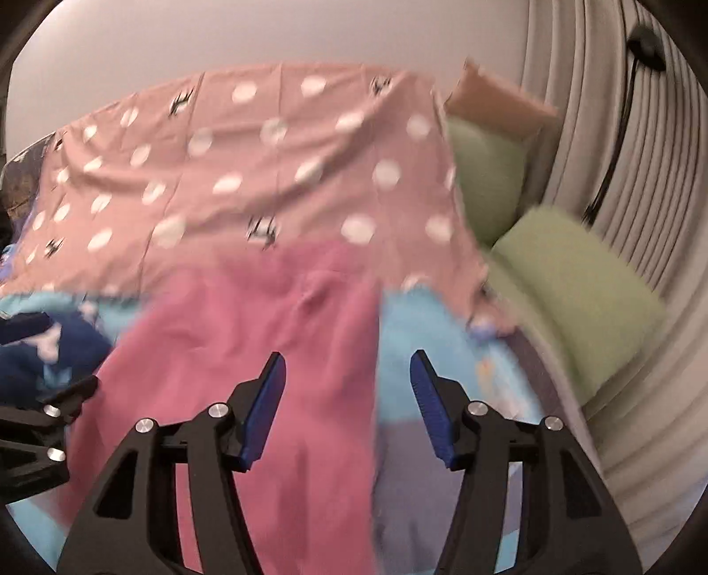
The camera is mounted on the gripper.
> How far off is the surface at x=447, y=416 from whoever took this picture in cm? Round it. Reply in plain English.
Approximately 7 cm.
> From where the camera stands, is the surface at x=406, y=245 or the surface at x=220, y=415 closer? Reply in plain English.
Pretty sure it's the surface at x=220, y=415.
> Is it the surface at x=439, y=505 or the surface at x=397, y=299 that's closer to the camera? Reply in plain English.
That would be the surface at x=439, y=505.
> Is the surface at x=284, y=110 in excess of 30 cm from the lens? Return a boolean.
true
